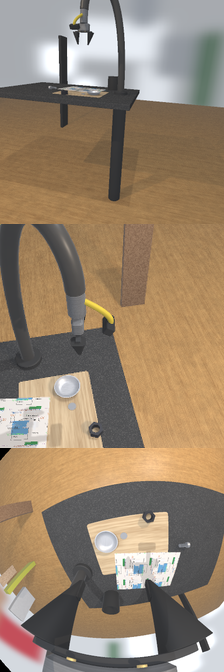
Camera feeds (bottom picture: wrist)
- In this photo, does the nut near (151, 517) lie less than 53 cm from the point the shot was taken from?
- yes
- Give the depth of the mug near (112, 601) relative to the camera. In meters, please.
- The camera is 0.45 m from the mug near (112, 601).
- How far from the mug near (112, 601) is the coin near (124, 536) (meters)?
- About 0.30 m apart.
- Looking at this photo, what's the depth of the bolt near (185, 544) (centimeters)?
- About 33 cm from the camera.
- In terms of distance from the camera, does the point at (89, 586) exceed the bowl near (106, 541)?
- yes
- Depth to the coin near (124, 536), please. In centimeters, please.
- Looks like 35 cm.
